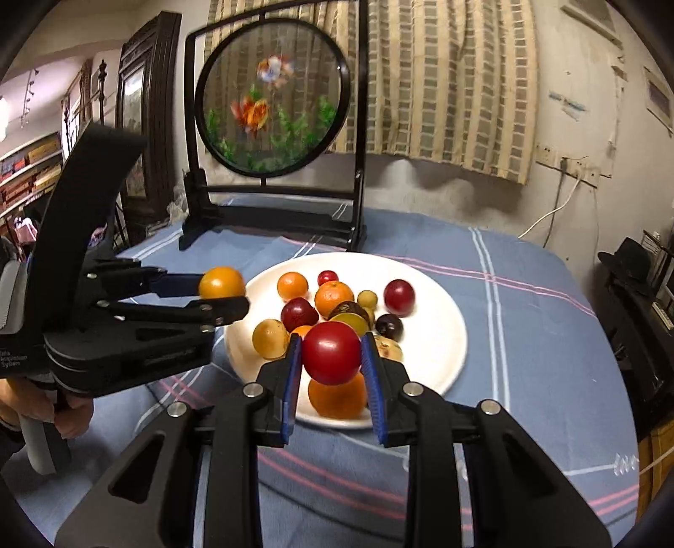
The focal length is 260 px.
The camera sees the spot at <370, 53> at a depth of 633mm.
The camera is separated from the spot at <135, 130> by 1017mm.
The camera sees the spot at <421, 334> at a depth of 274mm.
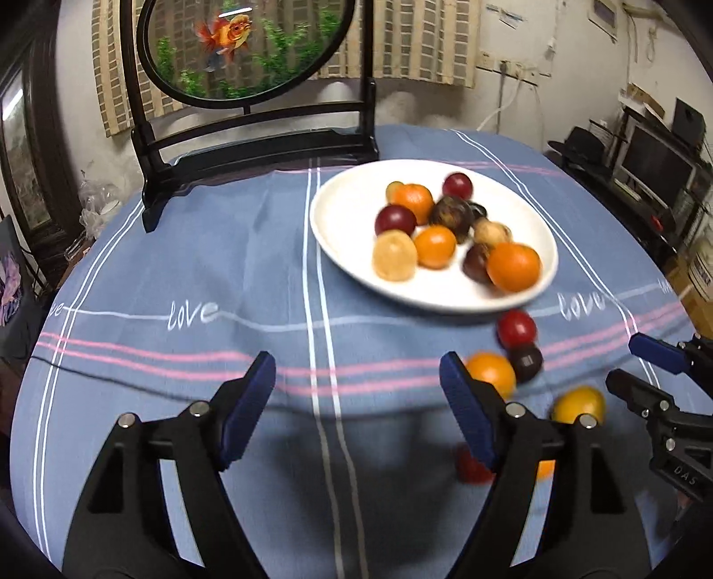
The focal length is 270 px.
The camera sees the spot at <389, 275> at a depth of 215mm.
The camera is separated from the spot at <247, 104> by 293mm.
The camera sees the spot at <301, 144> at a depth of 357mm.
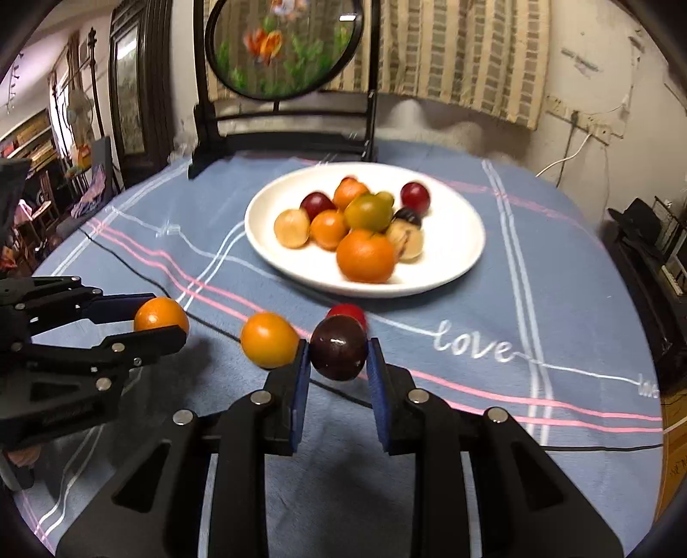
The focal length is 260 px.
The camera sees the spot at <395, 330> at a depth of 197mm.
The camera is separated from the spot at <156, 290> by 213mm.
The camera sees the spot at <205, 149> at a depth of 445mm.
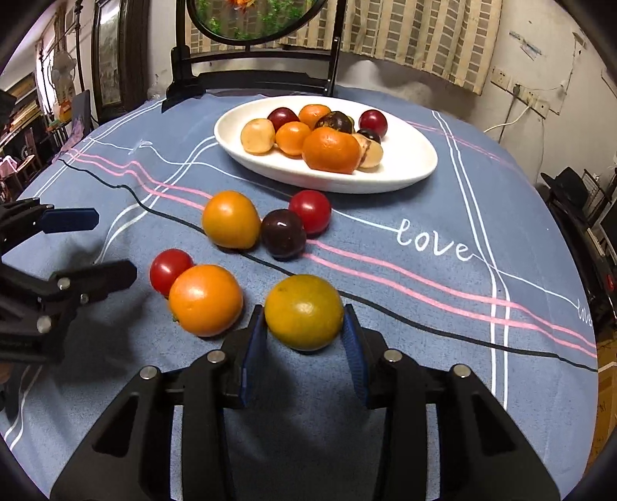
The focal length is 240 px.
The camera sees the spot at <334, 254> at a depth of 161mm.
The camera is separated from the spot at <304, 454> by 82mm.
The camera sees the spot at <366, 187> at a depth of 169mm.
